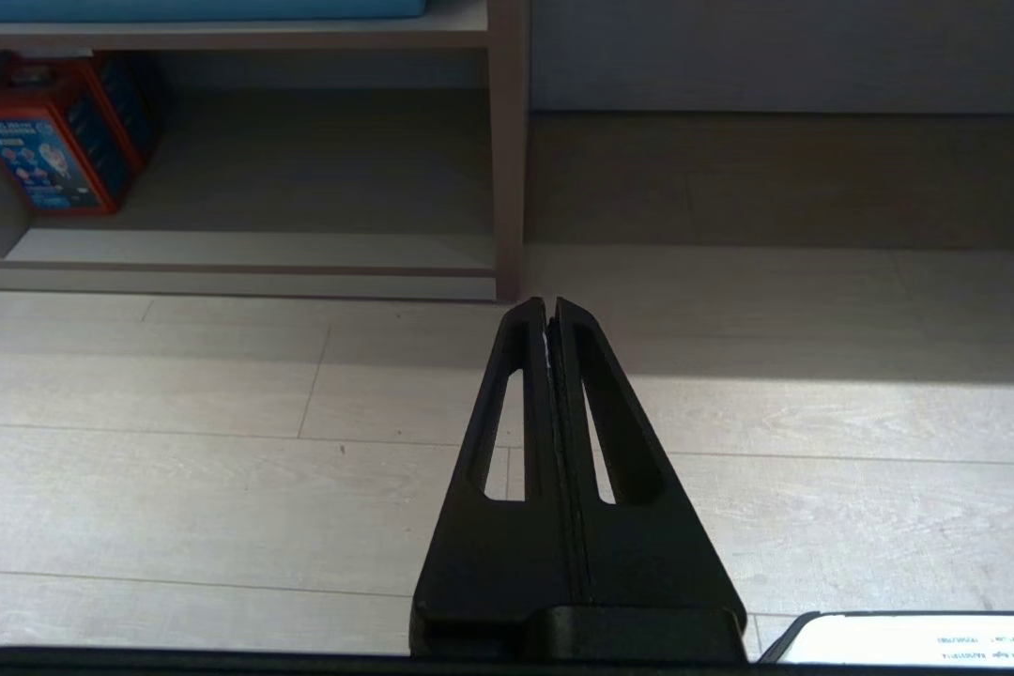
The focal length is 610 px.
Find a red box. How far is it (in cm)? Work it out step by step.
Location: (38, 123)
Endpoints: (9, 177), (101, 115)
Apparent size = √((101 - 9)² + (177 - 115)²) = 111 px
True size ≈ 16.9 cm
Distance = focal length × true size / apparent size = 610 × 16.9 / 111 = 92.9 cm
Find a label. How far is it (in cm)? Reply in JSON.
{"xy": [882, 639], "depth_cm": 43.5}
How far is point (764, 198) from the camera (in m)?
1.08
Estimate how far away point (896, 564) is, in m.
0.70
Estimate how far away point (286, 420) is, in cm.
84.4
